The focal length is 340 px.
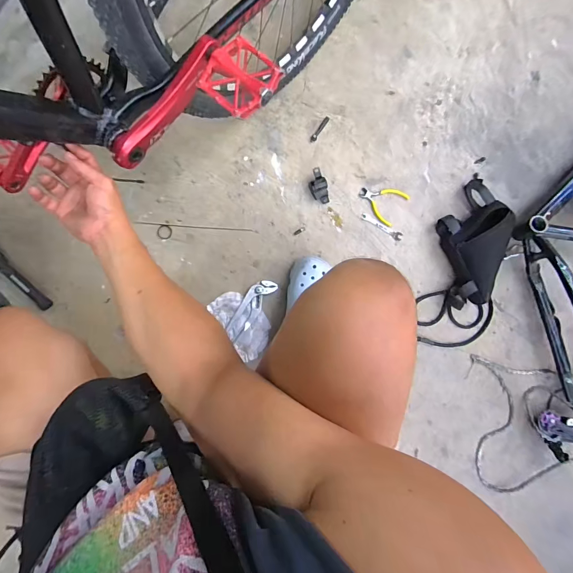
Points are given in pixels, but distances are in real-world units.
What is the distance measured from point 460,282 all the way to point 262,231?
49.7 cm

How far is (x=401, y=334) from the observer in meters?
0.284

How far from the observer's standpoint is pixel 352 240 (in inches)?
32.68

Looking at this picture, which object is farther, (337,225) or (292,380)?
(337,225)

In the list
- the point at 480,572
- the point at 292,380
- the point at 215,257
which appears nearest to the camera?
the point at 480,572

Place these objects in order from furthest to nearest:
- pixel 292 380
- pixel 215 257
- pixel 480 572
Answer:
pixel 215 257 → pixel 292 380 → pixel 480 572

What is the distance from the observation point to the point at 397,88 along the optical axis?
2.796 ft

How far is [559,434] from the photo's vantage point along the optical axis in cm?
82.8

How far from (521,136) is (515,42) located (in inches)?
10.31

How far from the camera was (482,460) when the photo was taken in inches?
33.67

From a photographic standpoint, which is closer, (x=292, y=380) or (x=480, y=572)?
(x=480, y=572)

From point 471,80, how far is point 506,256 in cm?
47.5

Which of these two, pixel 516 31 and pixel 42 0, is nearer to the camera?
pixel 42 0

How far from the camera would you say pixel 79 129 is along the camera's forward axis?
1.477 feet

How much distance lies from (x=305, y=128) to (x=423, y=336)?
599 millimetres

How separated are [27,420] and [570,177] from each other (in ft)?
4.001

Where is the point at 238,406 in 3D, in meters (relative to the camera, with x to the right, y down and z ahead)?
(-0.044, 0.110, 0.306)

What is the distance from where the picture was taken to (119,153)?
482 mm

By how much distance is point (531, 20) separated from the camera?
0.891 m

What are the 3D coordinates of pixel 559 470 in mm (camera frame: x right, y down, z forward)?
(702, 473, 863)

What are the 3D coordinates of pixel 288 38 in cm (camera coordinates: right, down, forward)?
(0.4, -55.2, 74.6)

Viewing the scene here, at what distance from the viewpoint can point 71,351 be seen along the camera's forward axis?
53.8 centimetres

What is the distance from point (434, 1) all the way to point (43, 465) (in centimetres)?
128.6
